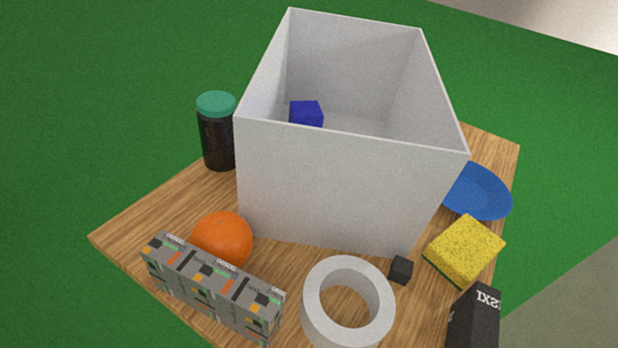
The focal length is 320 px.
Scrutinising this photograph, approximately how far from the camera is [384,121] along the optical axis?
758mm

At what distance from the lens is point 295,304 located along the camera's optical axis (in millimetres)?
425

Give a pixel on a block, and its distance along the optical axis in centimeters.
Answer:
(401, 271), 44.8 centimeters

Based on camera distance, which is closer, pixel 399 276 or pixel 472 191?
pixel 399 276

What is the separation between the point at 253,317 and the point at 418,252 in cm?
29.4

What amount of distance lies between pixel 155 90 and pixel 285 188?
1.93 m

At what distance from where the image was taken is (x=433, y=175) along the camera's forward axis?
1.197 feet

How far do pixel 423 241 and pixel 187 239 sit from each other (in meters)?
0.38

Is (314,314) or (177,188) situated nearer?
(314,314)

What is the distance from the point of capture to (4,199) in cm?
130.3

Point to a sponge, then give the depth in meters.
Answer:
[463,250], 0.480 meters

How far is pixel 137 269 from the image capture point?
0.43m

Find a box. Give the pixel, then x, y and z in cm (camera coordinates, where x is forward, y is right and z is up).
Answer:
(215, 287), at (33.8, -10.0, -12.2)

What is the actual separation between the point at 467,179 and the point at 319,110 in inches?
13.12

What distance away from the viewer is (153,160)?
1560mm

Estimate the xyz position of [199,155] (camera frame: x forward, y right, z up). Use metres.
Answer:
(1.626, -0.562, 0.098)

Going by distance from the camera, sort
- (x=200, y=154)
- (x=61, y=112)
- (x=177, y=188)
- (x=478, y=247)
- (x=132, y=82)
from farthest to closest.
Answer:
(x=132, y=82), (x=61, y=112), (x=200, y=154), (x=177, y=188), (x=478, y=247)

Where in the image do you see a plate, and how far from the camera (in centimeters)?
(479, 194), 61.5 centimeters

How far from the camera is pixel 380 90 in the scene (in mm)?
707

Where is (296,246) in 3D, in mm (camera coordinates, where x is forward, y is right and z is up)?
(488, -19, -112)

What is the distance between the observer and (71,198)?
1346 millimetres
